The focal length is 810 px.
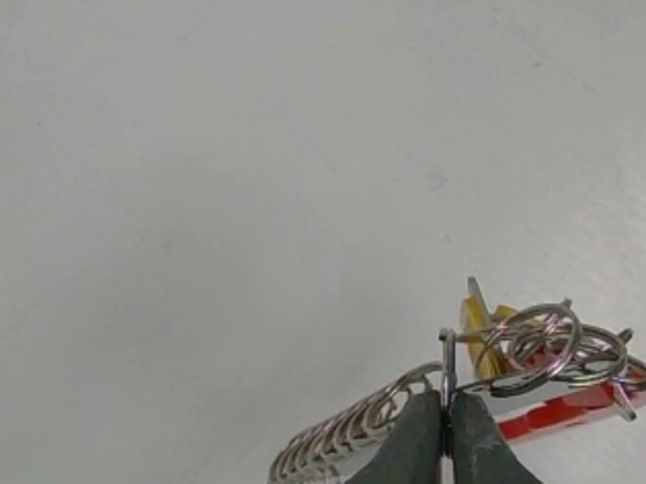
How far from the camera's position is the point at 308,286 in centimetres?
34.1

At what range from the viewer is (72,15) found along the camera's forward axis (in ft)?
1.291

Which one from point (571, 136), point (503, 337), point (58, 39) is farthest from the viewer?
point (58, 39)

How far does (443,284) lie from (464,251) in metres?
0.016

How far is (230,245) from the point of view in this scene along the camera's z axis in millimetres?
352

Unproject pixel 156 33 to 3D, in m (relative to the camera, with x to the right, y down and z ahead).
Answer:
(-0.072, -0.091, 0.383)

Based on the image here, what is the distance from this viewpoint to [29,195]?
376 mm

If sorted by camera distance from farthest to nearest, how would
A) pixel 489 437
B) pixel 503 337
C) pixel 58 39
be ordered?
pixel 58 39 > pixel 503 337 > pixel 489 437

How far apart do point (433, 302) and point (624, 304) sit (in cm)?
7.8

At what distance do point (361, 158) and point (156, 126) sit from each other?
9.2 cm

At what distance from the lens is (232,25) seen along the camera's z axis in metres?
0.377

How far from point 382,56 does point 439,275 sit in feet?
0.331

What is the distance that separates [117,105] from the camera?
378 mm

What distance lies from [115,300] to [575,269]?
193mm

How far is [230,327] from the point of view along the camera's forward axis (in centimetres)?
34.3

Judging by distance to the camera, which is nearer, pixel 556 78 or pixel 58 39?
pixel 556 78

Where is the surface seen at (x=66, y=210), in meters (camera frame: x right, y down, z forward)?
(-0.109, -0.013, 0.371)

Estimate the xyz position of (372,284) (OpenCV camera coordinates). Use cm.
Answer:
(2.1, 1.8, 33.5)

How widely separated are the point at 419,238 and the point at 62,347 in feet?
0.514

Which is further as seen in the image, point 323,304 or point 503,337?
point 323,304

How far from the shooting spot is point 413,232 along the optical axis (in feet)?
1.106

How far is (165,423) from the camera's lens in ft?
1.113
